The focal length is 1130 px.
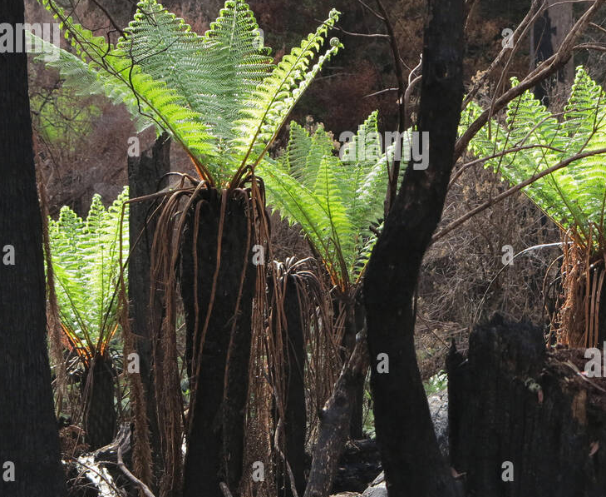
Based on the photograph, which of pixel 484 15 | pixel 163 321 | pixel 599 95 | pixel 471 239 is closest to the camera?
pixel 163 321

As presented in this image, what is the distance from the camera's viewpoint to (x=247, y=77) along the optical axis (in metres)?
4.44

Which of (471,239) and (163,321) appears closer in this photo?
(163,321)

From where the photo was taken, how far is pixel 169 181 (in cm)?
451

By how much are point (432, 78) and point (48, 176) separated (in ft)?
31.0

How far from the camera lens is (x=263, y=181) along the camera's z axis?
4.40 meters

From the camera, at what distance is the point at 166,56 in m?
4.30

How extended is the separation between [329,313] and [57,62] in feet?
4.49

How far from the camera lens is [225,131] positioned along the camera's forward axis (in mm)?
4068

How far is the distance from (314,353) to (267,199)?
837mm

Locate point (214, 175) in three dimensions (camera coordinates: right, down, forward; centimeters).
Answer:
(-31, -26, 398)

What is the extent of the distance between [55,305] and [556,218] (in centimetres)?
242

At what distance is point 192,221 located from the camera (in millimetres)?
3923

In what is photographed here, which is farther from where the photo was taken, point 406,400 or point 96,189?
point 96,189

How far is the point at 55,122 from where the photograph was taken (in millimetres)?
13035

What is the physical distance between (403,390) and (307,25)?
54.8ft

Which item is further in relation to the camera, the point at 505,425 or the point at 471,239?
the point at 471,239

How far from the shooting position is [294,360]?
4702 millimetres

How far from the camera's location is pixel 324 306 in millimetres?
4301

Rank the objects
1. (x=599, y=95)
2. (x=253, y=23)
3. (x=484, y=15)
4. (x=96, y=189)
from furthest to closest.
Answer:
(x=484, y=15) → (x=96, y=189) → (x=599, y=95) → (x=253, y=23)

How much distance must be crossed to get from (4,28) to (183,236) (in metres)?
1.07

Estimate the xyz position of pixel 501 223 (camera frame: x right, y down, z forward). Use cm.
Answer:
(149, -19, 843)

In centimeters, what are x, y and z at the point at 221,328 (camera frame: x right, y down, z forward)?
(-28, 27, 392)
